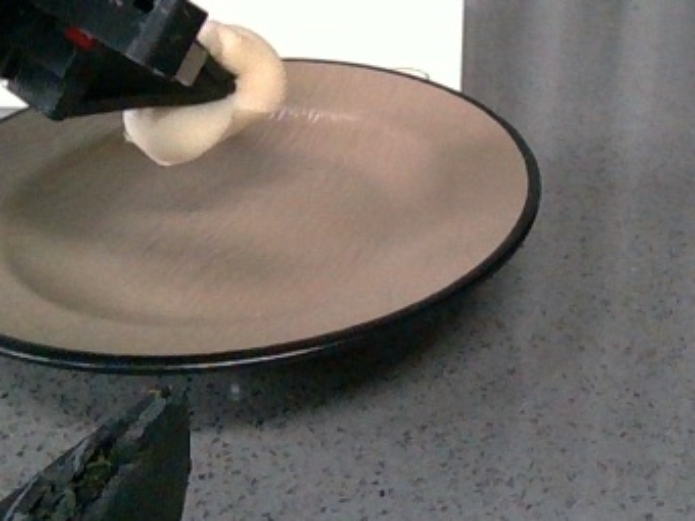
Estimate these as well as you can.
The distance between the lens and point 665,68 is 0.533 meters.
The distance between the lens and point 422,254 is 0.272 meters.
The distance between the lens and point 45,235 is 0.308 meters.
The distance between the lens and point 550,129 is 0.448 meters.
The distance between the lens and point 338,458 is 0.247 meters.
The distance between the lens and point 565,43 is 0.579 meters.
